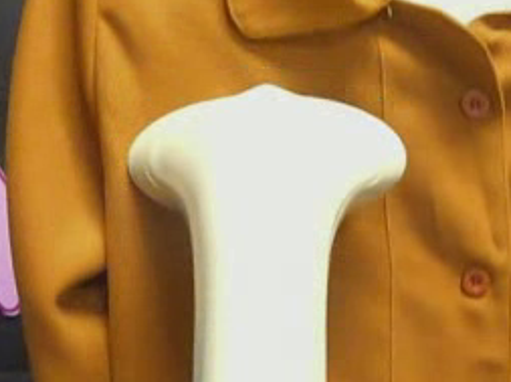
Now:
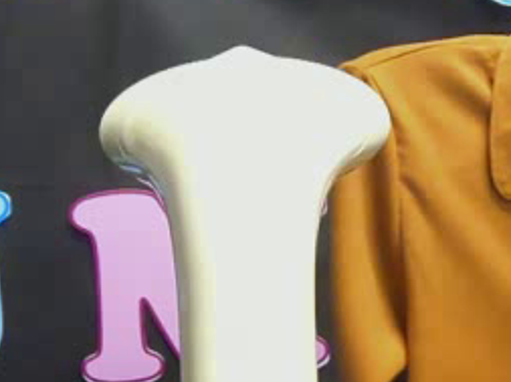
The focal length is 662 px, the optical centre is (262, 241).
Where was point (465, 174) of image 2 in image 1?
[191, 7]
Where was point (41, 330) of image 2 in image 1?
out of view
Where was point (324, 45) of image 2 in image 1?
out of view
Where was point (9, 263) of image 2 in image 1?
out of view
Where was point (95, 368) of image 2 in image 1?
out of view
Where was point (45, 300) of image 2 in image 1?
out of view
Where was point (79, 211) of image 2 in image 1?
out of view
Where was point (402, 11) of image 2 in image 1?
out of view
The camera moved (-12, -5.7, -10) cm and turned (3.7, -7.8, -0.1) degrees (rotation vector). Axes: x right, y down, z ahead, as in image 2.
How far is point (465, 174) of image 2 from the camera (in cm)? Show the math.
Same point in image 1: (191, 7)
Lens distortion: too large to triangulate
Depth ≈ 39.6 cm
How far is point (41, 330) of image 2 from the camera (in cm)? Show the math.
Same point in image 1: out of view, so can't triangulate
Depth ≈ 87.5 cm
